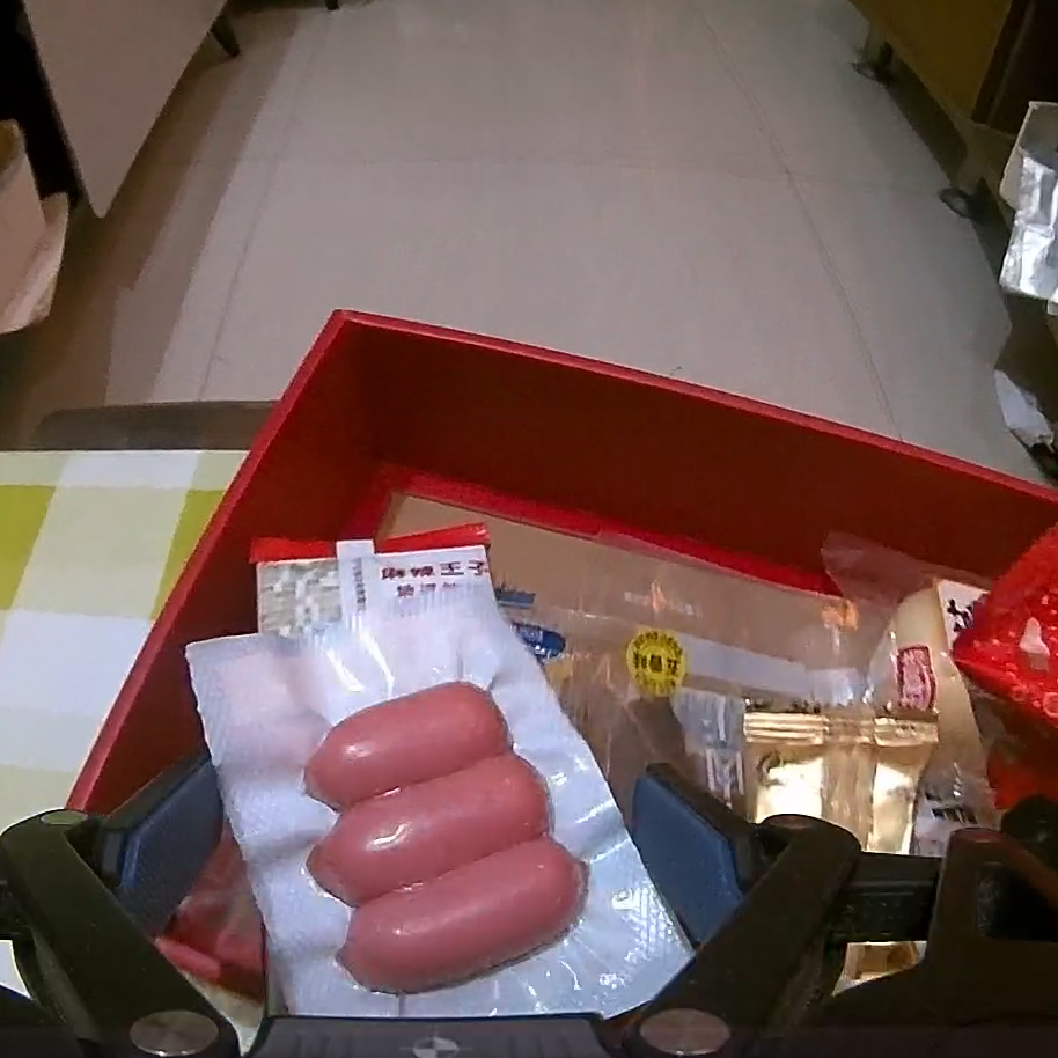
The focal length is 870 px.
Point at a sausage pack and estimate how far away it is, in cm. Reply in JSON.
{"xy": [426, 827], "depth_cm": 13.1}
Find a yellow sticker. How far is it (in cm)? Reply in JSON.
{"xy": [658, 665], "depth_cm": 20.5}
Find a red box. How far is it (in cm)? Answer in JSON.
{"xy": [394, 409], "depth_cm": 26.7}
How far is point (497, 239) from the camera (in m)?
0.757
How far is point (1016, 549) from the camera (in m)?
0.220
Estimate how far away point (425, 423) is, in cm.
26.8
